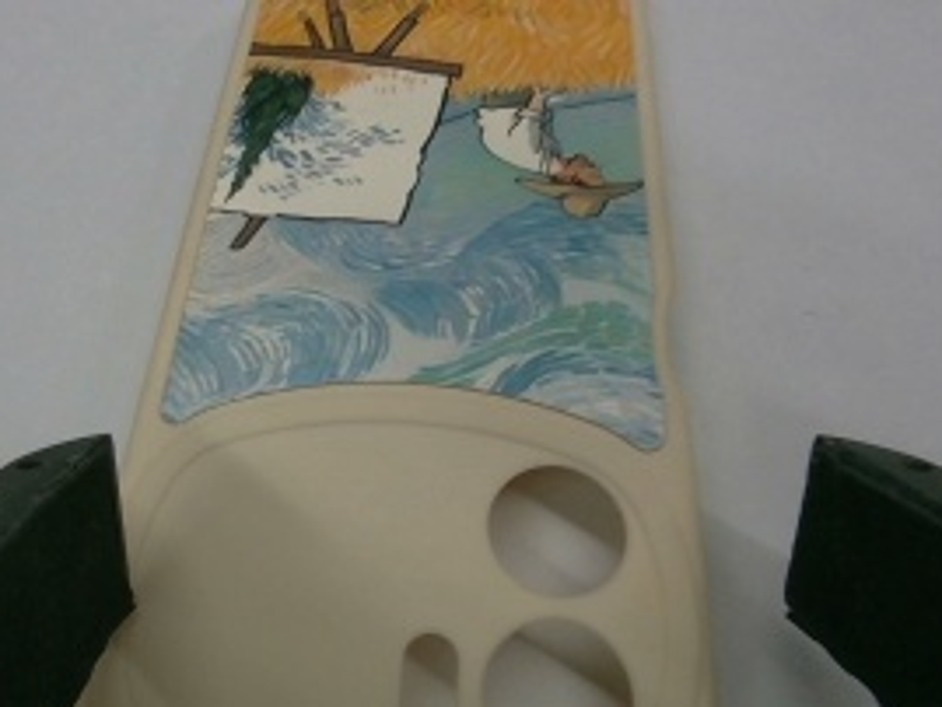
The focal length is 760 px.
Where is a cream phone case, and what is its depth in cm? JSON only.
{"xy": [407, 666], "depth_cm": 8.7}
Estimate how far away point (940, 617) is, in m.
0.070
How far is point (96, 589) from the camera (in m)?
0.080
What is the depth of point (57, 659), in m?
0.073
